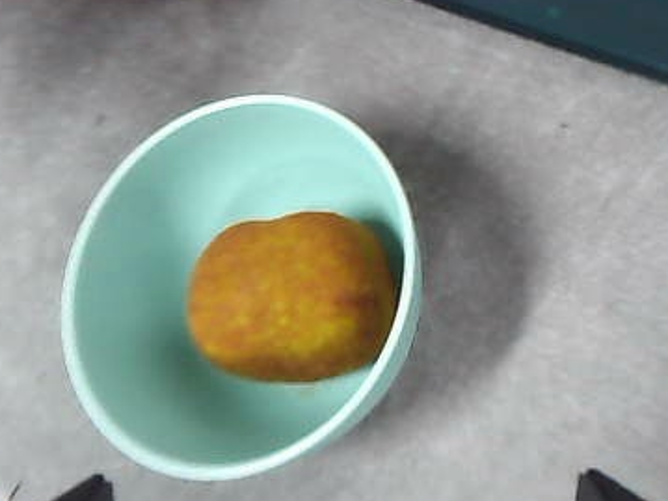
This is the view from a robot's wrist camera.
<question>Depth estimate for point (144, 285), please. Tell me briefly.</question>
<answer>Looks like 0.301 m.</answer>
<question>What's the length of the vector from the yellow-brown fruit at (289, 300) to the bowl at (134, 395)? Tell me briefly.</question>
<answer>That's roughly 0.067 m.</answer>
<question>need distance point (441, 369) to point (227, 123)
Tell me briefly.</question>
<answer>They're about 0.109 m apart.</answer>
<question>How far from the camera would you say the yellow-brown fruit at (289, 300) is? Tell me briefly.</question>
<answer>Roughly 0.256 m.</answer>
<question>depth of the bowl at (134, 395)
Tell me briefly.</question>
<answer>I'd estimate 0.279 m.</answer>
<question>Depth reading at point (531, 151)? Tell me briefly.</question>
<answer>It's about 0.289 m away.</answer>
